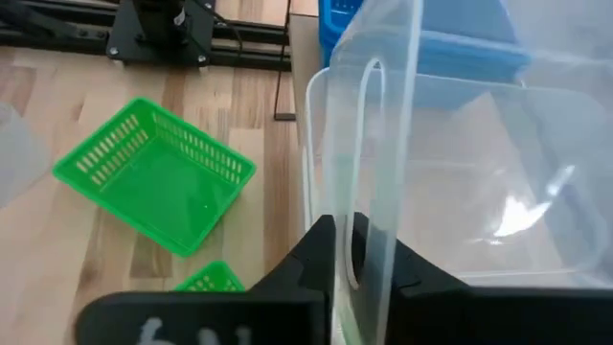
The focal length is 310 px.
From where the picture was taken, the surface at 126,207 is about 339 millimeters away.
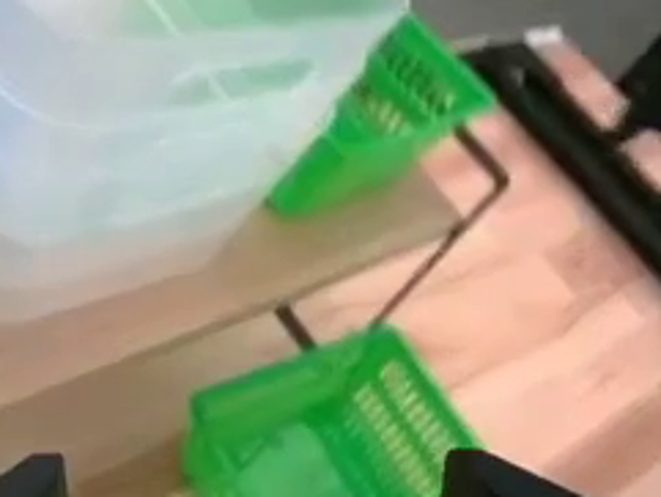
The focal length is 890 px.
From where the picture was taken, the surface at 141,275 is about 324 millimeters away.
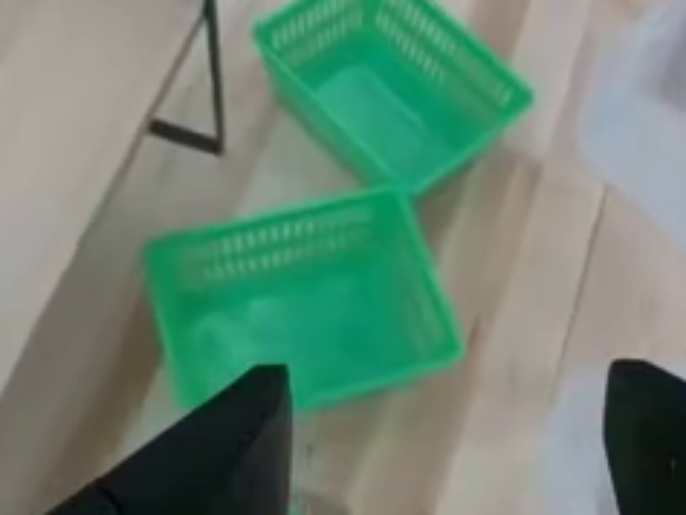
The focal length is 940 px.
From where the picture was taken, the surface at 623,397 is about 101 millimeters away.
